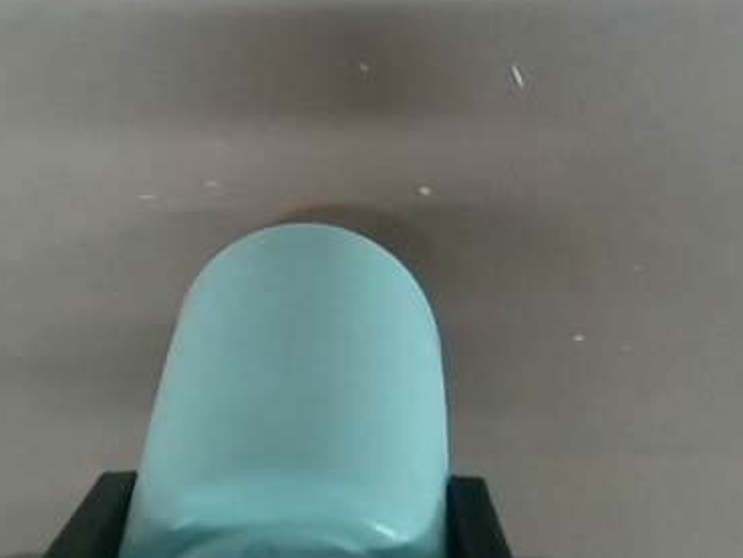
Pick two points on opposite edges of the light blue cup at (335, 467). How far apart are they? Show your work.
Actual size ≈ 5.6 cm
Edge pixels: (139, 467), (448, 467)
Size in the image = 448 − 139 = 309 px
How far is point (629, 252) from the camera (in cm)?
21.8
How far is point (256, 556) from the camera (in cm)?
12.0
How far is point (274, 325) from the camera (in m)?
0.161
